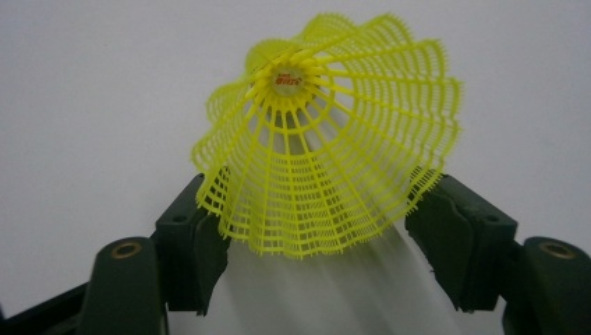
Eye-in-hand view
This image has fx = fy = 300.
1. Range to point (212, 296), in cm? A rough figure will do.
10 centimetres
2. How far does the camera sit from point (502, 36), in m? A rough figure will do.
0.16 metres
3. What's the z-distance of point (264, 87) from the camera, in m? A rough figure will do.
0.11 metres
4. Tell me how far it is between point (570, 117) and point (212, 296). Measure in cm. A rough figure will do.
17 centimetres
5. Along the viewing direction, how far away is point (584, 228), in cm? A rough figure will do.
12 centimetres
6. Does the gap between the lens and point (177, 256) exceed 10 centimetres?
no
